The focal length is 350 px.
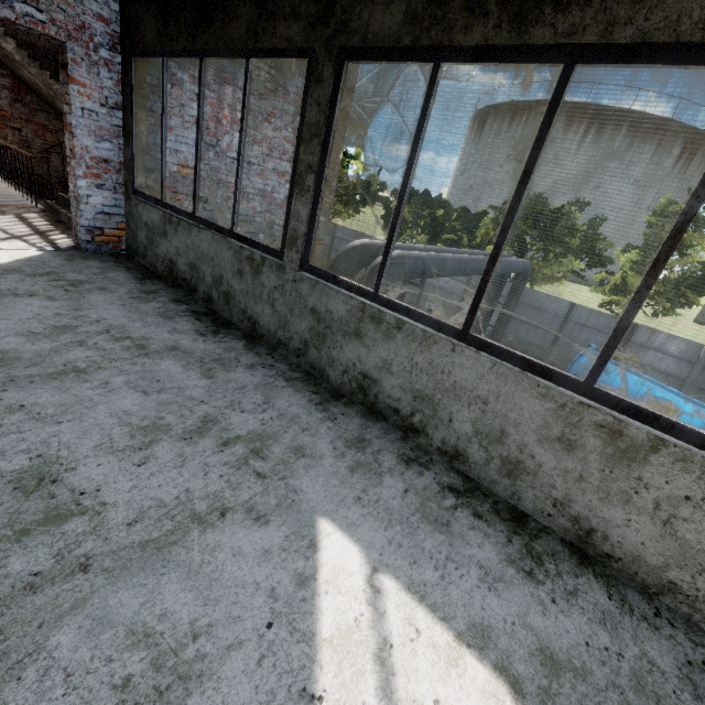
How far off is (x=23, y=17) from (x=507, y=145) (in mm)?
89658

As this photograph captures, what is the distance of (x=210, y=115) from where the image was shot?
5.09 meters

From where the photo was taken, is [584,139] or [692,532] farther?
[584,139]

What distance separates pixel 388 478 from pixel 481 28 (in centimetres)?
252

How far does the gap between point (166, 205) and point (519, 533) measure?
465 cm

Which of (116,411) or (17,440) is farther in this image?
(116,411)

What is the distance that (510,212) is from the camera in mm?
1935

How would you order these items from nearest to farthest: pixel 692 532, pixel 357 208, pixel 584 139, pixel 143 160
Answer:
pixel 692 532
pixel 143 160
pixel 357 208
pixel 584 139

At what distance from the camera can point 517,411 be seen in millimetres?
2088

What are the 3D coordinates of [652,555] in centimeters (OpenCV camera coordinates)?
(154, 104, 181)

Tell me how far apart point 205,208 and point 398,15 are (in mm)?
4390

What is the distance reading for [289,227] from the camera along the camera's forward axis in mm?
2951

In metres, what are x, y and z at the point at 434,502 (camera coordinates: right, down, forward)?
(0.48, 0.88, 2.06)

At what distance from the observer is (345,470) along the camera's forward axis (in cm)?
213

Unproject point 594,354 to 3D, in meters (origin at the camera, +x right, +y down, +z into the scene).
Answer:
(9.56, 0.07, 13.94)

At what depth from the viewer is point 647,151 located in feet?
212

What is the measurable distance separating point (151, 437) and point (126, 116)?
435 cm

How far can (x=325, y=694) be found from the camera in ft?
3.84

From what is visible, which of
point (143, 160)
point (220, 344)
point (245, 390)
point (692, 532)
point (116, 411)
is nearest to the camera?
point (692, 532)

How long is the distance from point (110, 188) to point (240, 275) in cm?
266

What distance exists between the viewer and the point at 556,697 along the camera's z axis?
4.33ft

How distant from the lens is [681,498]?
169 cm

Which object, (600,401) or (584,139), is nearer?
(600,401)
